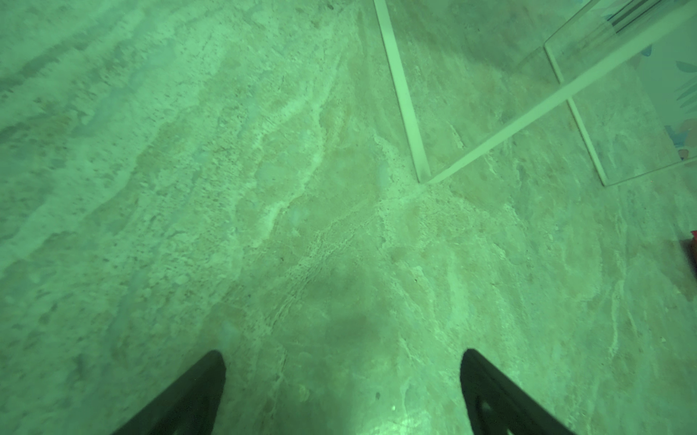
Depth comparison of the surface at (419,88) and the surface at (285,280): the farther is the surface at (419,88).
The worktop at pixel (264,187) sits 130 millimetres from the camera.
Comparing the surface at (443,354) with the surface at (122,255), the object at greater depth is the surface at (443,354).
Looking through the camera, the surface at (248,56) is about 149 millimetres away.
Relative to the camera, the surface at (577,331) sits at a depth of 200 millimetres.
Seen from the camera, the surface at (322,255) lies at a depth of 133 millimetres.
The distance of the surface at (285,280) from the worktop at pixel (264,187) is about 47 millimetres.
